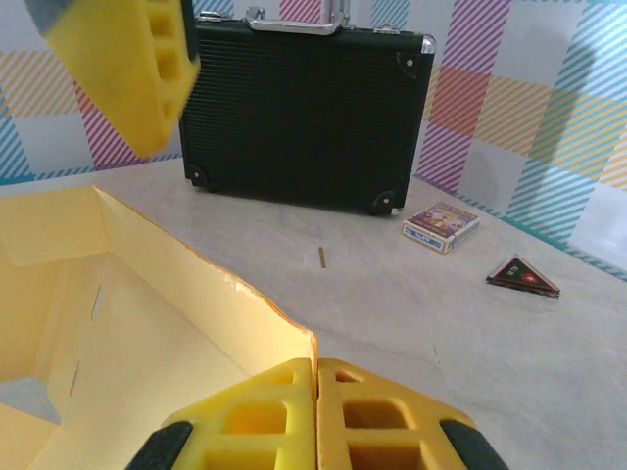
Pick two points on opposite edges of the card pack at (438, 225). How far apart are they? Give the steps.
Physical size: about 6.5 cm
Edges: (414, 214), (465, 237)
Apparent size = sqrt((465 - 414)^2 + (237 - 214)^2) = 56 px
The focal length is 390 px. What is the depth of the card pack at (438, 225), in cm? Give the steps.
Distance from the camera = focal length * physical size / apparent size = 390 * 6.5 / 56 = 45.3 cm
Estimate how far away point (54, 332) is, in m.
0.21
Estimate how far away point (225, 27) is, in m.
0.41
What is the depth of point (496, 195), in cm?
55.4
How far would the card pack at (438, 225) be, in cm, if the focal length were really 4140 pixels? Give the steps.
Distance from the camera = focal length * physical size / apparent size = 4140 * 6.5 / 56 = 480.5 cm
